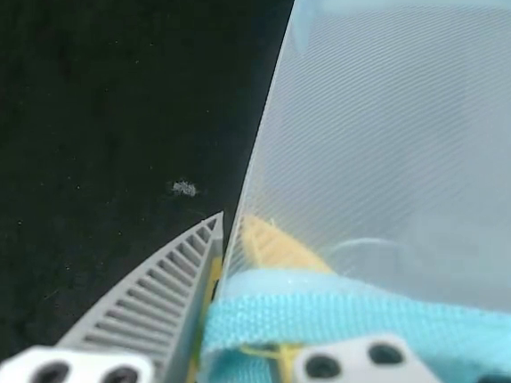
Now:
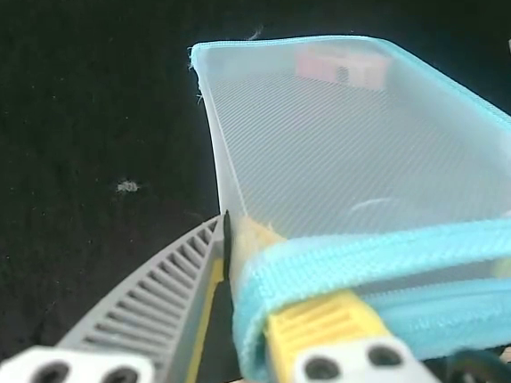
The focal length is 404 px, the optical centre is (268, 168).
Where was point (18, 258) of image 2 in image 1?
[32, 227]
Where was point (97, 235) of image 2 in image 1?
[130, 230]
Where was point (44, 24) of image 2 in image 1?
out of view
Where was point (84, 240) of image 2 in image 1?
[113, 231]
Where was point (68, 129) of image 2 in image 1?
[138, 102]
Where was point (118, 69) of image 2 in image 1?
[216, 55]
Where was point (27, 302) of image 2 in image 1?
[25, 279]
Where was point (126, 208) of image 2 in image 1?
[173, 212]
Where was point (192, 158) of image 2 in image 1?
hidden
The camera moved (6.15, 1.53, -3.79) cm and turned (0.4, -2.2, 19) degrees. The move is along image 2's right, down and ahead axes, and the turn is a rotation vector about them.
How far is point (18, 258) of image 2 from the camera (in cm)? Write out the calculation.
In image 1: (32, 227)
Lens distortion: small
Without the rotation = (32, 227) rotated by (-0.4, 2.2, -19) degrees = (83, 298)
Shift in x = 83 − 18 = 65 px
Pixels from centre = 83 − 268 = -185 px
Depth = (focal length × move right − pixels from centre × move ahead) ÷ shift = (404 × 6.15 − (-185) × (-3.79)) ÷ 65 = (2484.6 − 701.15) ÷ 65 = 1783.45 ÷ 65 = 27.4 cm
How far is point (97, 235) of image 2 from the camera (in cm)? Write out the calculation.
In image 1: (130, 230)
Lens distortion: small
Without the rotation = (130, 230) rotated by (-0.4, 2.2, -19) degrees = (174, 271)
Shift in x = 174 − 97 = 77 px
Pixels from centre = 174 − 268 = -94 px
Depth = (focal length × move right − pixels from centre × move ahead) ÷ shift = (404 × 6.15 − (-94) × (-3.79)) ÷ 77 = (2484.6 − 356.26) ÷ 77 = 2128.34 ÷ 77 = 27.6 cm
